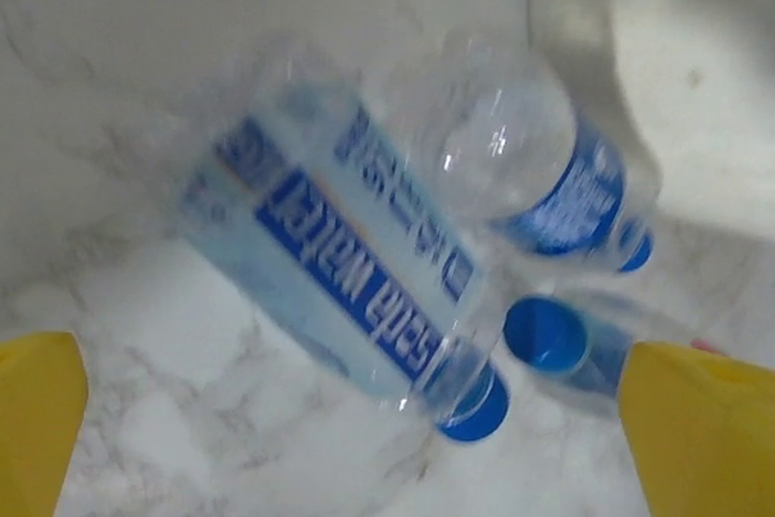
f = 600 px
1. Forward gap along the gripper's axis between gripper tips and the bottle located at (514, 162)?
10.0 centimetres
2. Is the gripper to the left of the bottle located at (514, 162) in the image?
yes
